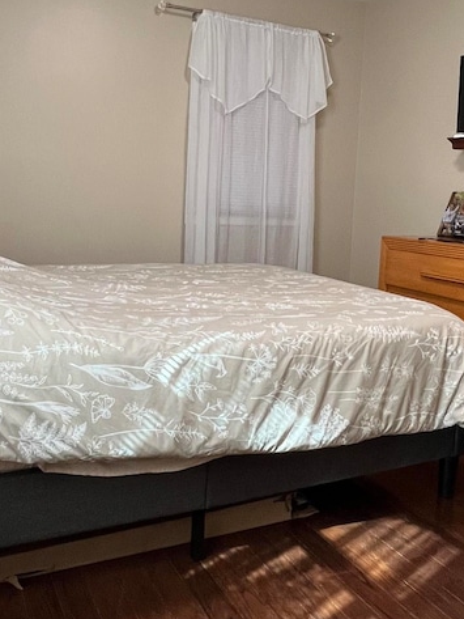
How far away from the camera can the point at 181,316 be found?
1.94 metres

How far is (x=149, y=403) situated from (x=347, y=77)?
3.36m

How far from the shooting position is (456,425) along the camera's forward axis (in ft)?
6.98

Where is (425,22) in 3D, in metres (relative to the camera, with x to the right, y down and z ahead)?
(1.25, -1.85, 3.63)

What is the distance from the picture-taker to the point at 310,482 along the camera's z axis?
1.91 meters

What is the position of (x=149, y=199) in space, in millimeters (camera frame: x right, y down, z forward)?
(-520, -698, 3574)

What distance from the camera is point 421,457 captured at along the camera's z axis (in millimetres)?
2132

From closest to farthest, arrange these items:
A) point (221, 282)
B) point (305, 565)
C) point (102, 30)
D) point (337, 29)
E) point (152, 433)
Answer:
point (152, 433)
point (305, 565)
point (221, 282)
point (102, 30)
point (337, 29)

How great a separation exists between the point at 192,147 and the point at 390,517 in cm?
237

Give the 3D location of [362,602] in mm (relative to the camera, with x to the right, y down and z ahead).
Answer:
(353, 790, 1722)

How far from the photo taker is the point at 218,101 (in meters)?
3.56

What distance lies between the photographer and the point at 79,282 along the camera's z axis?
2465 millimetres

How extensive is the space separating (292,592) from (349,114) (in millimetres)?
3354

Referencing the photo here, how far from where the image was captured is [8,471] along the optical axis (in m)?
1.47

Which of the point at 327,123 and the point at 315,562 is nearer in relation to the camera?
the point at 315,562

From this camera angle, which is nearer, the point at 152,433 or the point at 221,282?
the point at 152,433

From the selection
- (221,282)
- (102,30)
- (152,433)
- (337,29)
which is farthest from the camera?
(337,29)

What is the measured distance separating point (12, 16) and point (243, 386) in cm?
257

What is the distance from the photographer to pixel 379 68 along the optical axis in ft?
13.1

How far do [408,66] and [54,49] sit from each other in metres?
2.30

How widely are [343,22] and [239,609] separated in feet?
12.3

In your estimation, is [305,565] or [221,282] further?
[221,282]

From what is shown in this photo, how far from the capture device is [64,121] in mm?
3233
